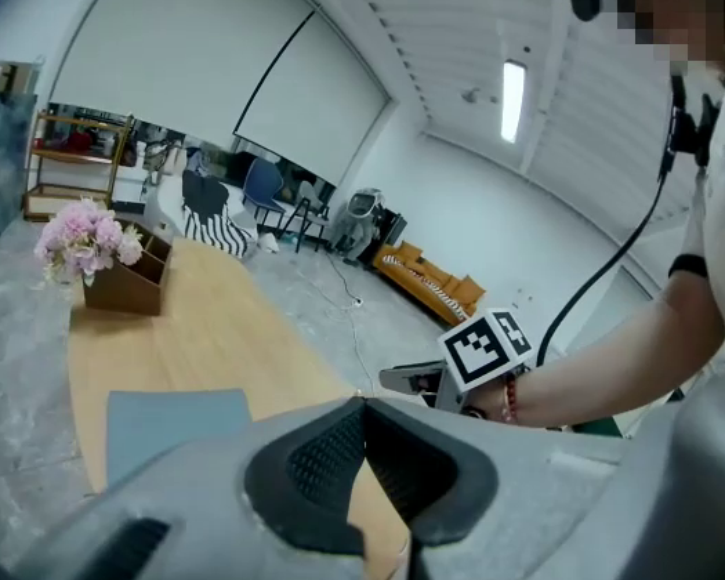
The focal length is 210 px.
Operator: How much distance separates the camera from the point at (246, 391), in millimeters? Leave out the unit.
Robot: 328
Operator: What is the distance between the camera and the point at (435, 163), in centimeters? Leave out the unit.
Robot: 333.0
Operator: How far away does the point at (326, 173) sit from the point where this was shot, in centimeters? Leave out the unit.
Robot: 283.5
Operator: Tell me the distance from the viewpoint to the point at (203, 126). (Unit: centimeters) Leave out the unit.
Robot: 136.4
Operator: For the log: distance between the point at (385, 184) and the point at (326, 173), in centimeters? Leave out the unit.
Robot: 122.2
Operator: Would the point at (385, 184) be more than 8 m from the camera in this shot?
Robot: No.
